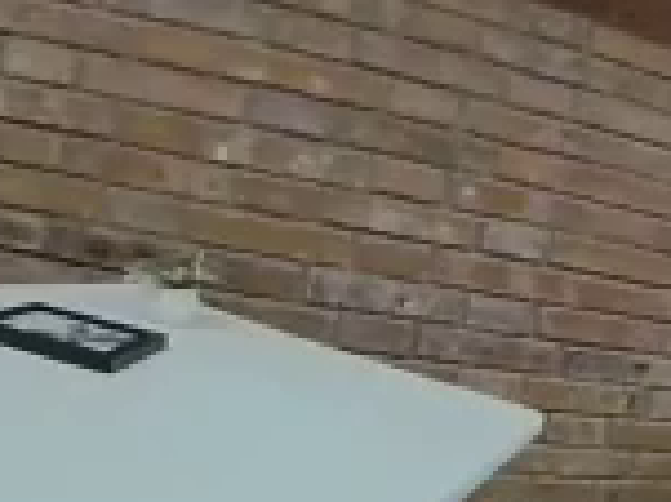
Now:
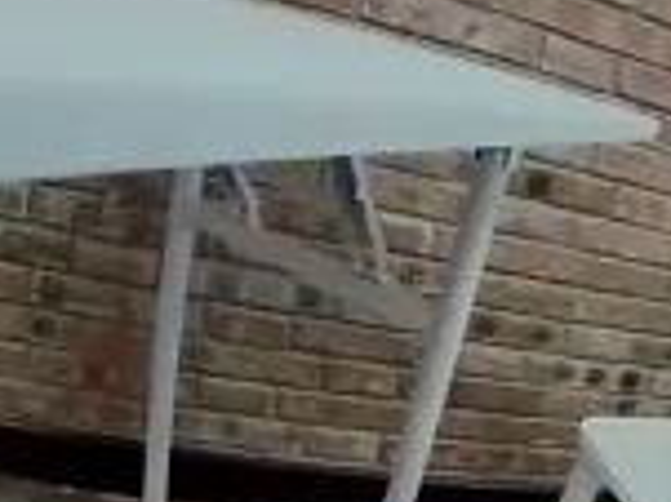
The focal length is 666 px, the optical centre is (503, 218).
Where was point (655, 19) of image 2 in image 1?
[564, 267]
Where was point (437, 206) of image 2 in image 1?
hidden
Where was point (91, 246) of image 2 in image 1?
out of view
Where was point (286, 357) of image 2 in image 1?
out of view
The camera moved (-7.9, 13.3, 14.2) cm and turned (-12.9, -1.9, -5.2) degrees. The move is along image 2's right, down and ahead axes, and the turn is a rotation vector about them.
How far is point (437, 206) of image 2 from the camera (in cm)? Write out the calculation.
In image 1: hidden, so can't triangulate
Depth by eye ≈ 90.6 cm
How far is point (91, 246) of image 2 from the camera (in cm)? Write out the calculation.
In image 1: out of view, so can't triangulate
Depth by eye ≈ 79.0 cm
